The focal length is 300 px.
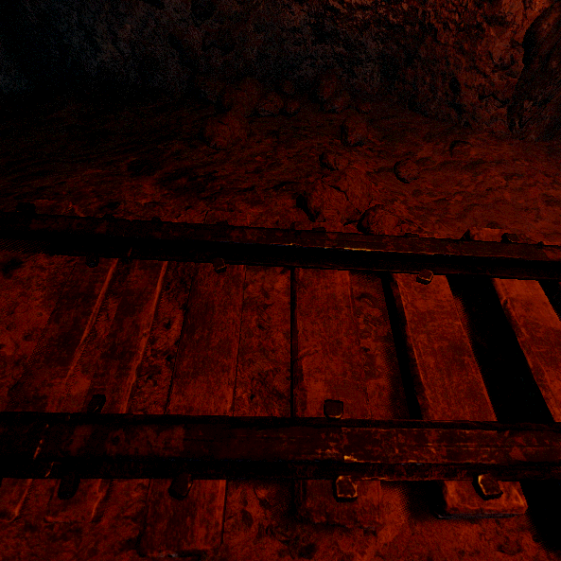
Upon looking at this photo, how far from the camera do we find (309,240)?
1183 mm

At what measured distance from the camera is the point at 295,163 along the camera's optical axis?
1798mm

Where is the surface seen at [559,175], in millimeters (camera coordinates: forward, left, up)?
(2085, -1929, 723)

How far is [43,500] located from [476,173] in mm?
2631

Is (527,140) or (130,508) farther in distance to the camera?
(527,140)

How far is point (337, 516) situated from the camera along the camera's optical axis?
2.51ft

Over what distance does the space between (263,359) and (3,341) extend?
2.72 feet

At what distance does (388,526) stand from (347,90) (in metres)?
3.03

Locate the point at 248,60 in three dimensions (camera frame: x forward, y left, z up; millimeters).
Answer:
(2506, 259, 1781)

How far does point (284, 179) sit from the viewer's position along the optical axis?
1.68m

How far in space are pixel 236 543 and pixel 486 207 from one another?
2106mm

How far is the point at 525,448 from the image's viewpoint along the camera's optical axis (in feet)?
2.63

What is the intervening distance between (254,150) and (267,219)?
2.15ft

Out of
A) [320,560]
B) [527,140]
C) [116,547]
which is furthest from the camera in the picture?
[527,140]

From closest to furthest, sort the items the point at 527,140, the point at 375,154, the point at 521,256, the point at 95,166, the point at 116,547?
the point at 116,547 < the point at 521,256 < the point at 95,166 < the point at 375,154 < the point at 527,140

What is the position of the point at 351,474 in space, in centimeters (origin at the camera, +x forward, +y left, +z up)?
(81, -19, -53)

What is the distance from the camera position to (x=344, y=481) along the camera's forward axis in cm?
75

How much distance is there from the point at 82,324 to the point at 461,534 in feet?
4.53

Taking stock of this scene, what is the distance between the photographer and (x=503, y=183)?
1.99 meters

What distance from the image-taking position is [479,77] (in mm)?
2200

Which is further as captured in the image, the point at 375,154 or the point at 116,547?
the point at 375,154

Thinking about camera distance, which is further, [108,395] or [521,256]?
[521,256]

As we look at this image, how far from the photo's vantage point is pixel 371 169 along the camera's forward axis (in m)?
1.97
